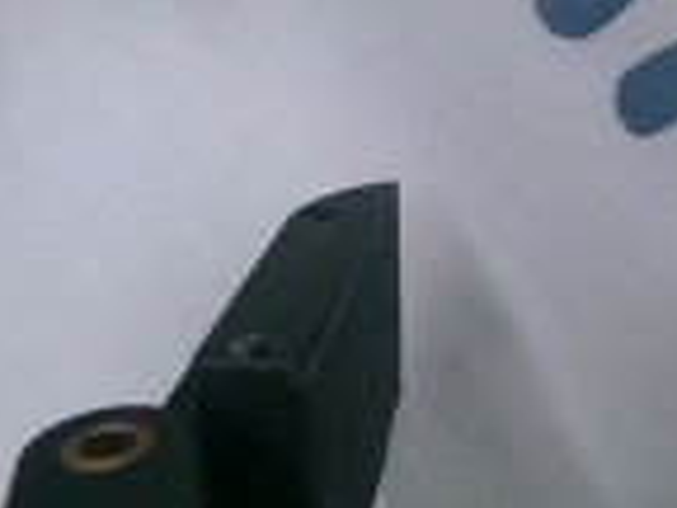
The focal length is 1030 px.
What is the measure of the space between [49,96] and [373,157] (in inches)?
2.08

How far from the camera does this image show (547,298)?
0.117m

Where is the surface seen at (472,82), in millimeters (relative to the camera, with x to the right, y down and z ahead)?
(16, -21, 123)

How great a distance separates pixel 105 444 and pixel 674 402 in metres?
0.064

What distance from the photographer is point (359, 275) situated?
8.3 centimetres

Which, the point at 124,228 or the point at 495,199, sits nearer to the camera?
the point at 495,199

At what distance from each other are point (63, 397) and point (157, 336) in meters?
0.012

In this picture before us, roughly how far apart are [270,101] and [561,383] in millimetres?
51

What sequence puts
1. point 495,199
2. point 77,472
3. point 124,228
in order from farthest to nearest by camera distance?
point 124,228, point 495,199, point 77,472

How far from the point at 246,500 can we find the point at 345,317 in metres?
0.015

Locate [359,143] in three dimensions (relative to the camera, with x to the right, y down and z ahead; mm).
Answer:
(3, -14, 126)

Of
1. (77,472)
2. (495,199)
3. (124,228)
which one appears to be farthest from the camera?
(124,228)

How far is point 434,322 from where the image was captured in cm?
11.3

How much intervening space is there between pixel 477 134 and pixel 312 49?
1.05 inches

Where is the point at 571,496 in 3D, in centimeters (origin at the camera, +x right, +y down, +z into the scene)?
(2.8, 2.9, 12.0)

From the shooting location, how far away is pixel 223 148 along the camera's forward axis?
132 millimetres

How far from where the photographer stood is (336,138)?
0.127 meters

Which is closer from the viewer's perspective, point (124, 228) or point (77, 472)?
point (77, 472)

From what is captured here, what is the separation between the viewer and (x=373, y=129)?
0.412ft

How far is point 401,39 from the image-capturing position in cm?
12.9

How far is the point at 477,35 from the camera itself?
0.126 meters

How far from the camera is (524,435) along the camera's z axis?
11.5 centimetres
